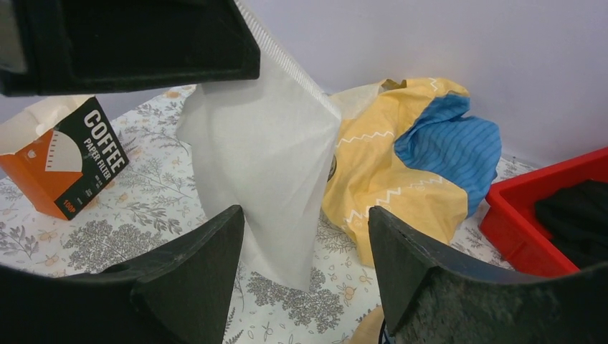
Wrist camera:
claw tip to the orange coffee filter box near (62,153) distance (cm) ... 41.3
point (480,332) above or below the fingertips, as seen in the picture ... below
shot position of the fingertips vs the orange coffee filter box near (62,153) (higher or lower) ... lower
